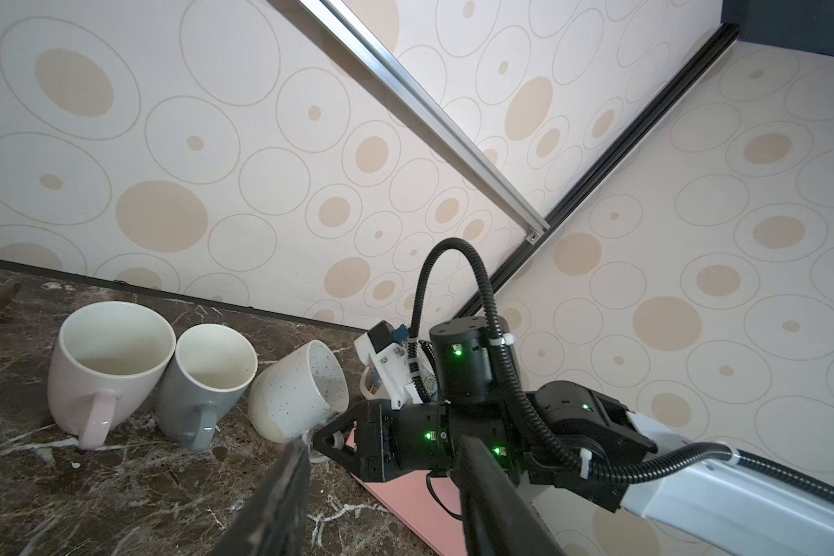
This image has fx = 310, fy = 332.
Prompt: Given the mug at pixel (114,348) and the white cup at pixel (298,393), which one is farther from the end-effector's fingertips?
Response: mug

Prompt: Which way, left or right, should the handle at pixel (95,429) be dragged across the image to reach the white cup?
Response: right

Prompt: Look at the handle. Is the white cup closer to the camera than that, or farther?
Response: farther

